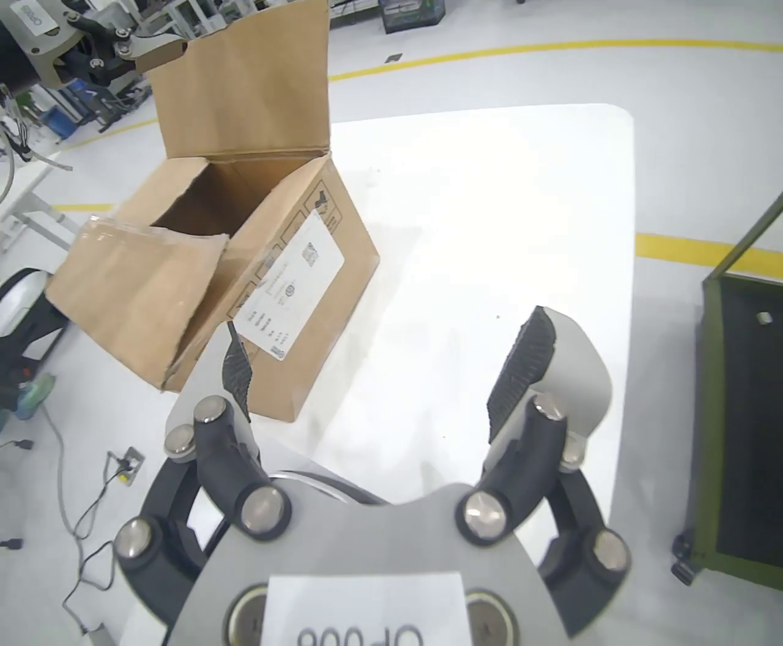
Q: Quick question, how long is the white label at (x=276, y=312)?
(A) 49.1 cm
(B) 24.8 cm
(C) 12.5 cm
(D) 97.3 cm
A: C
Q: How far from the camera would you say the white label at (x=276, y=312) is?
(A) 7.8 cm
(B) 11.7 cm
(C) 25.9 cm
(D) 17.4 cm
A: C
